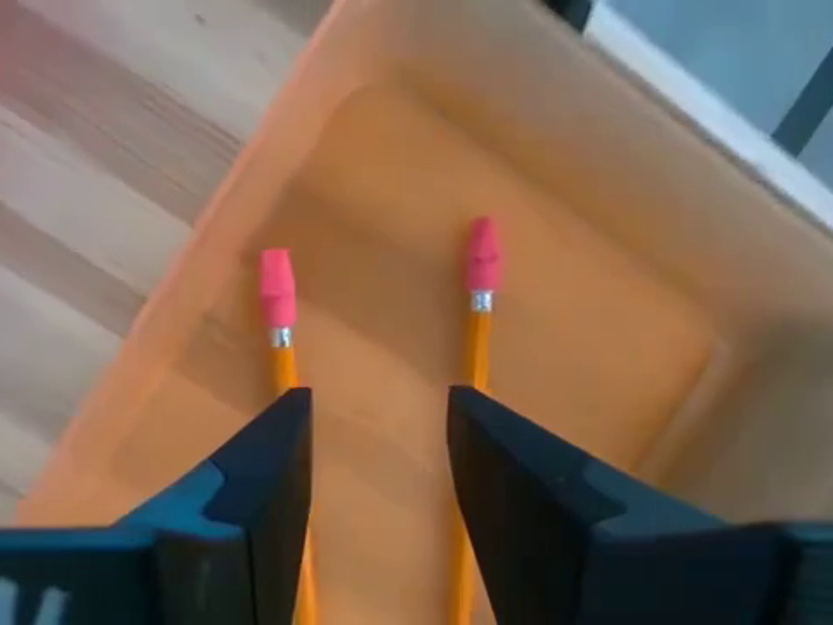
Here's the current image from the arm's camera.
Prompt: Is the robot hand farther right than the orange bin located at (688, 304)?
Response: No.

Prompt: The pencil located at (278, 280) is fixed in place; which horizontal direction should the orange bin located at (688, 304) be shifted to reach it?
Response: Left.

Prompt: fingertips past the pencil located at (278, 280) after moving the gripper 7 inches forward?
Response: Yes.

